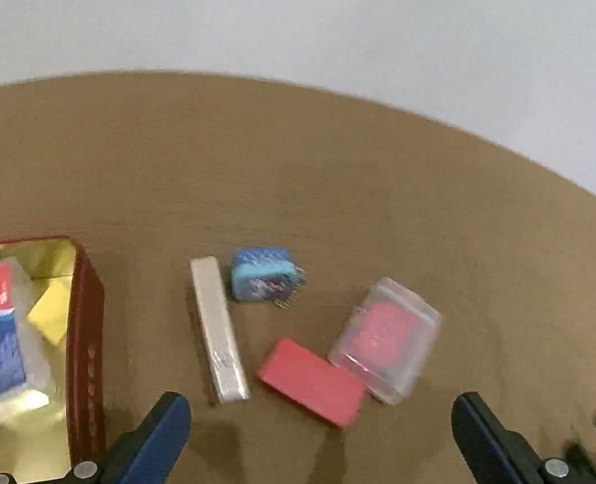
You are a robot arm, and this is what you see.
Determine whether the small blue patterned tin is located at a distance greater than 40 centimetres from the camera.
no
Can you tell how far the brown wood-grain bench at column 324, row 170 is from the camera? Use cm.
29.2
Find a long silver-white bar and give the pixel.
column 218, row 331
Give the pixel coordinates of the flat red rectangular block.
column 311, row 382
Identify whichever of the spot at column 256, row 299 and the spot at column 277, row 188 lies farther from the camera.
spot at column 277, row 188
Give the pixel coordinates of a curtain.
curtain not visible
